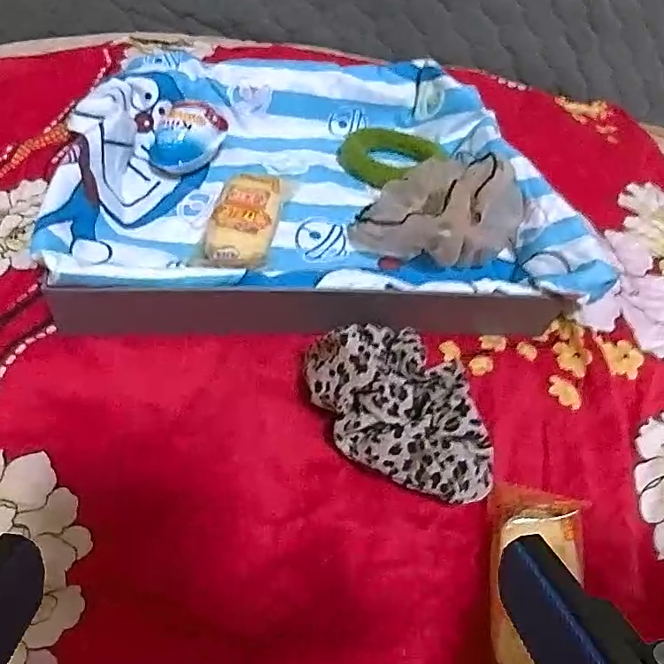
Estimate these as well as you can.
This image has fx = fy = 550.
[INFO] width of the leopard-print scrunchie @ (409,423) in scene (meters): 0.069
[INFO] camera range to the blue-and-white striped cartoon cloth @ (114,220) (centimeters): 33.2
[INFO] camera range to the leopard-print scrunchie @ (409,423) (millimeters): 241
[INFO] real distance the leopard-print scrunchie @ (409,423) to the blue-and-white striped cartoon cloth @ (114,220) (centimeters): 22.5
